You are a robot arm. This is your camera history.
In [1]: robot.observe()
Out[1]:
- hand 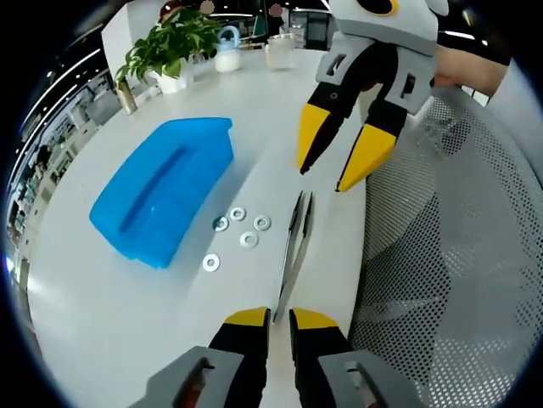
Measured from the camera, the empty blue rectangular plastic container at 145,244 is 0.106 meters away.
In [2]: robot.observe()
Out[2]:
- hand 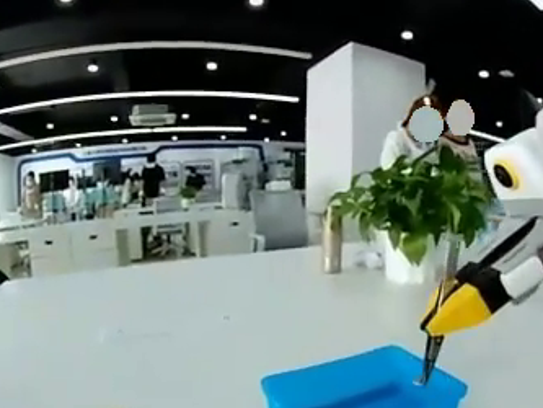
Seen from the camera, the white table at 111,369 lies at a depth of 0.414 meters.
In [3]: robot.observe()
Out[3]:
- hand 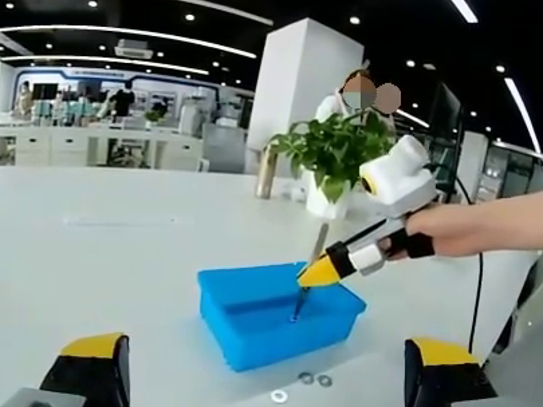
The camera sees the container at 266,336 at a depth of 0.236 meters.
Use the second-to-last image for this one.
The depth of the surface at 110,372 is 0.403 meters.
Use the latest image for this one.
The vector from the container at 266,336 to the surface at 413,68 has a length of 4.286 meters.
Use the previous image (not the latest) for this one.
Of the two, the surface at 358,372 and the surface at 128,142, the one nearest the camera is the surface at 358,372.
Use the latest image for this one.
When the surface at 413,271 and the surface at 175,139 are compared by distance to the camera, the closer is the surface at 413,271.
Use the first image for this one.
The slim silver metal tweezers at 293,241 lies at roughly 0.156 meters from the camera.
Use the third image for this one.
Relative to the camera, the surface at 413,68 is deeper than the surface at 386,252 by 3.107 meters.
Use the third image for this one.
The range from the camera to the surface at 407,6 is 2.034 meters.
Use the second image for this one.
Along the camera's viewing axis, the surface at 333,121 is 3.213 meters out.
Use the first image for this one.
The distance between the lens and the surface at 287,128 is 0.244 meters.
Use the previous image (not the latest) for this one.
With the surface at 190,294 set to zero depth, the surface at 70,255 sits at 1.464 meters.
